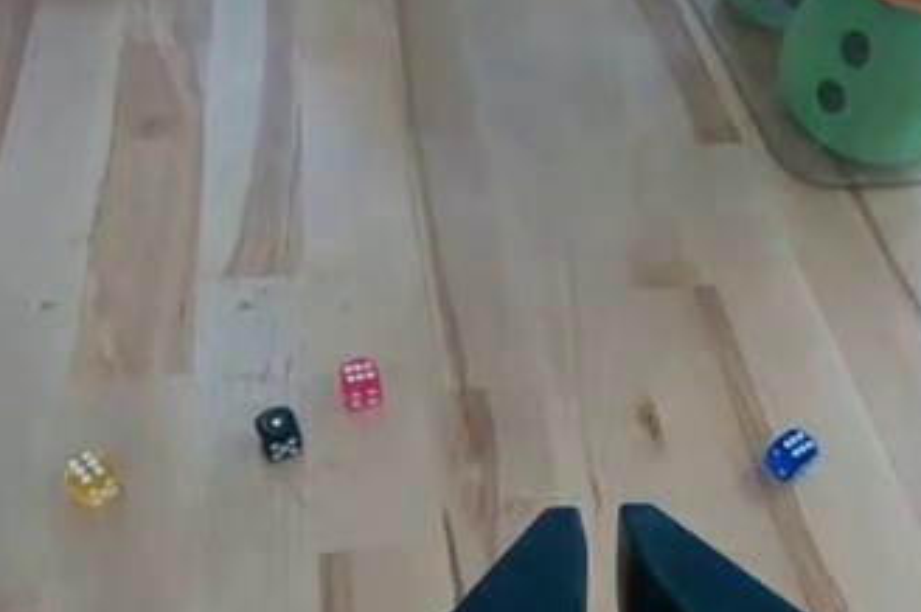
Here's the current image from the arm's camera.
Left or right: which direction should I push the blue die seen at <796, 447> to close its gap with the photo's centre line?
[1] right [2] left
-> [2] left
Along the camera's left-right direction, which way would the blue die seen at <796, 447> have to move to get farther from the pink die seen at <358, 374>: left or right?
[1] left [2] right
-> [2] right
